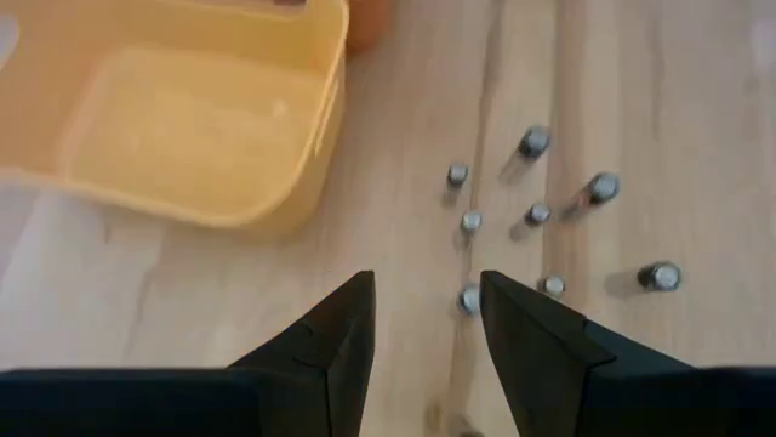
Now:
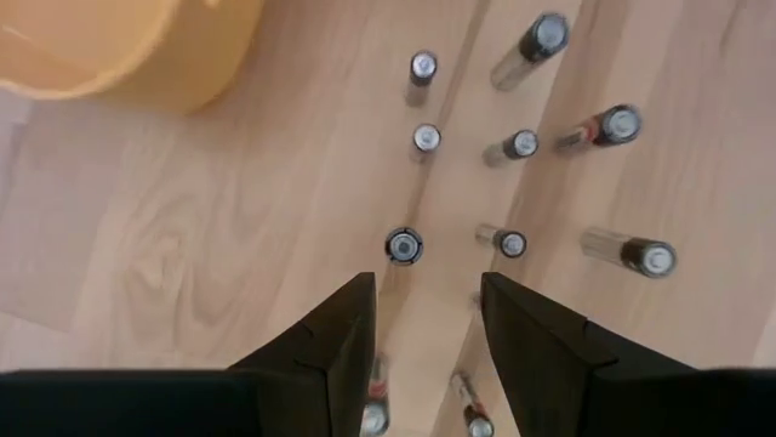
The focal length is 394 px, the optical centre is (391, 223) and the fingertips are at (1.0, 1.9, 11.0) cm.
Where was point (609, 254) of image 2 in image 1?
[630, 286]
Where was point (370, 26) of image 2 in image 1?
[406, 160]
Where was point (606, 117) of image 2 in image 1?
[592, 184]
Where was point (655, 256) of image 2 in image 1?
[662, 270]
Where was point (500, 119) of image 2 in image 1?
[514, 206]
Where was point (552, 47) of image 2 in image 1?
[540, 146]
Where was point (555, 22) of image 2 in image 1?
[539, 130]
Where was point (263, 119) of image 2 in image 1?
[336, 237]
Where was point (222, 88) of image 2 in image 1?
[306, 216]
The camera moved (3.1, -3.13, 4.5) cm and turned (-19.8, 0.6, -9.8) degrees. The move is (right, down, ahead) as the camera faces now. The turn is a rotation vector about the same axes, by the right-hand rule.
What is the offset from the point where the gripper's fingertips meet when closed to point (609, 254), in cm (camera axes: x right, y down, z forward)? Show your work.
Match in image 1: (630, 286)
Lens distortion: small
Without the rotation = (630, 286) rotated by (19.8, -0.6, 9.8) degrees = (619, 188)
Shift in y = 188 - 254 = -66 px
Pixels from centre = 188 - 223 = -35 px
Depth = (focal length * move down - pixels from centre * move ahead) / shift = (394 * (-3.13) - (-35) * 4.5) / (-66) = (-1233.22 - (-157.5)) / (-66) = -1075.72 / (-66) = 16.3 cm
Right of the camera = (x - centre x) * depth / focal length = (609 - 391) * 16.3 / 394 = 9.0 cm
Down from the camera = (y - centre y) * depth / focal length = (254 - 223) * 16.3 / 394 = 1.3 cm
Offset = (right, down, depth) - fingertips = (9.0, 1.3, 16.3) - (1.0, 1.9, 11.0) = (8.0, -0.6, 5.3) cm
Between the fingers? no
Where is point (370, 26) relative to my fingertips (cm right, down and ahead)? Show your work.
Match in image 1: (406, 160)
Lens distortion: small
Without the rotation = (406, 160) rotated by (19.8, -0.6, 9.8) degrees = (428, 10)
Shift in x = 428 - 370 = 58 px
Pixels from centre = 428 - 391 = 37 px
Depth = (focal length * move right - pixels from centre * move ahead) / shift = (394 * 3.1 - 37 * 4.5) / 58 = (1221.4 - 166.5) / 58 = 1054.9 / 58 = 18.2 cm
Right of the camera = (x - centre x) * depth / focal length = (370 - 391) * 18.2 / 394 = -1.0 cm
Down from the camera = (y - centre y) * depth / focal length = (26 - 223) * 18.2 / 394 = -9.1 cm
Offset = (right, down, depth) - fingertips = (-1.0, -9.1, 18.2) - (1.0, 1.9, 11.0) = (-2.0, -11.0, 7.2) cm
Between the fingers? no
